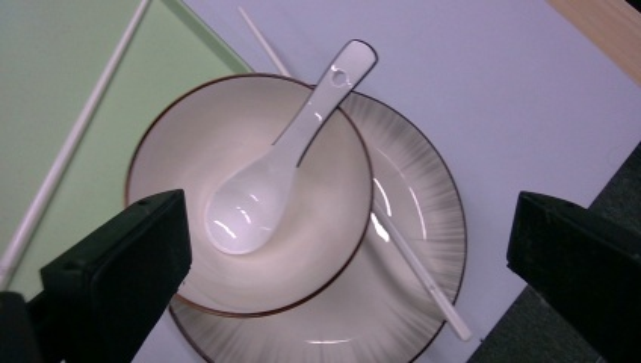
What depth would a depth sensor at the camera report for the white spoon at (283, 162), in millimetres?
=> about 175 mm
What depth would a depth sensor at the camera report for the bowl at (325, 215), in millimetres?
=> about 196 mm
What depth would a depth sensor at the camera report for the point at (126, 150), in millimetres?
=> about 220 mm
